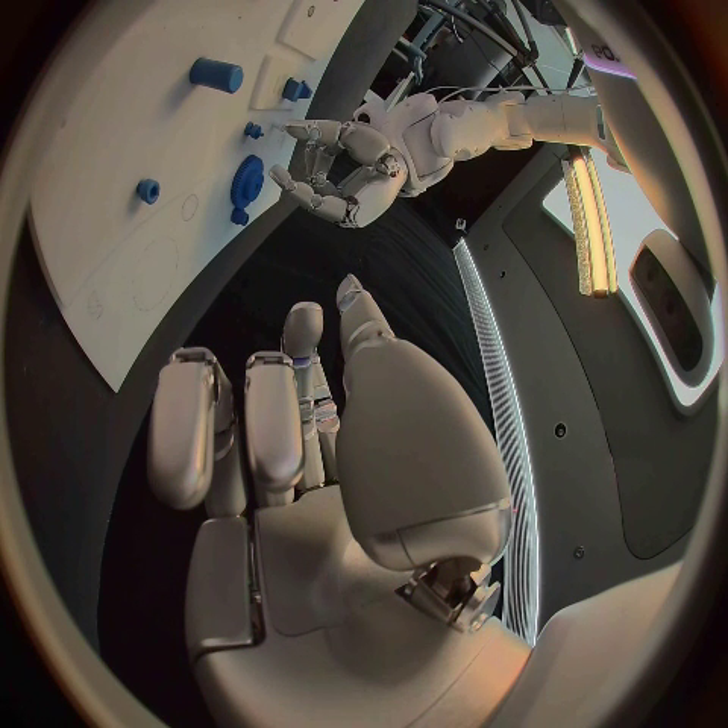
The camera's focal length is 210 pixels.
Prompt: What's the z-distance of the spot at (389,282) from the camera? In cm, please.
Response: 127.3cm from the camera.

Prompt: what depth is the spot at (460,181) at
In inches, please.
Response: Looks like 88.1in.

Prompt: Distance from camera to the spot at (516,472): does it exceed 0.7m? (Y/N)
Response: Y.

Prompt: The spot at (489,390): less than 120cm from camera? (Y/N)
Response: N.

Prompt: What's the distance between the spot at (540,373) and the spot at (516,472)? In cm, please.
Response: Somewhere around 67.0cm.

